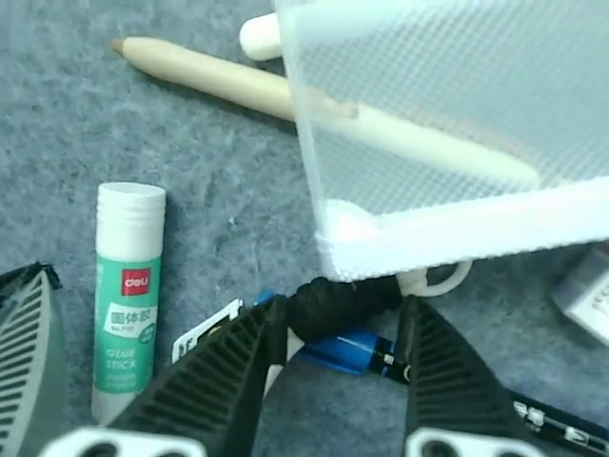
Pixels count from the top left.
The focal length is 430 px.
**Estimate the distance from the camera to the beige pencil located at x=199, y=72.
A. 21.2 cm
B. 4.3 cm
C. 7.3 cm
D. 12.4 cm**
D. 12.4 cm

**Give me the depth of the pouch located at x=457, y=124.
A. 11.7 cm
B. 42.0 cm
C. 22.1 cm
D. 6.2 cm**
A. 11.7 cm

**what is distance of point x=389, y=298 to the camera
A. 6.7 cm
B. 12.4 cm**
B. 12.4 cm

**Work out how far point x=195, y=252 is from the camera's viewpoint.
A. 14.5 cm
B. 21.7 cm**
A. 14.5 cm

